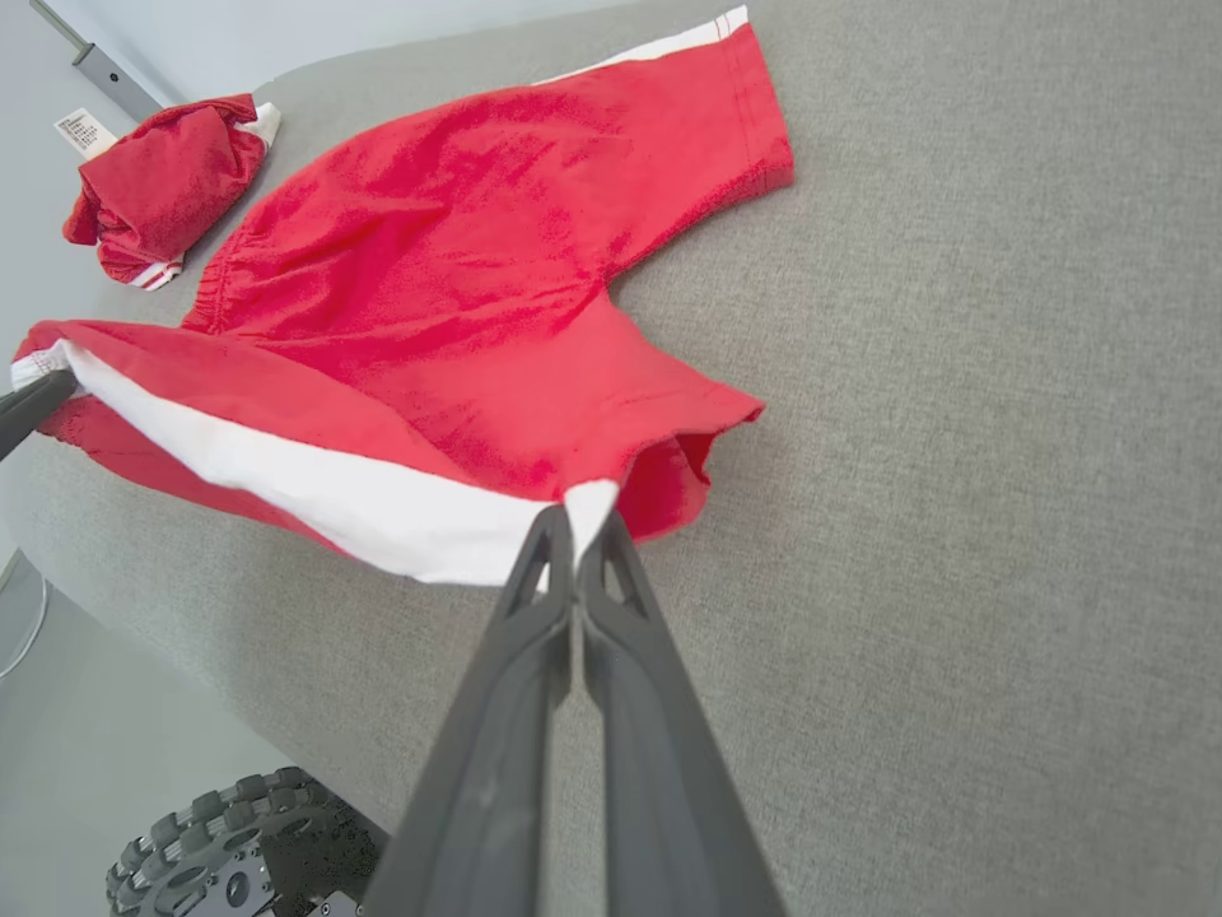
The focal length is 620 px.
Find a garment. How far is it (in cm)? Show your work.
Location: (167, 180)
Edge pixels: (98, 258), (229, 96)
Apparent size = √((229 - 98)² + (258 - 96)²) = 208 px
Real size ≈ 14.8 cm
Distance = focal length × real size / apparent size = 620 × 14.8 / 208 = 44.1 cm
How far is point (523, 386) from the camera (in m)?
0.26
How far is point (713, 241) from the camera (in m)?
0.27
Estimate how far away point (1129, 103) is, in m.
0.23
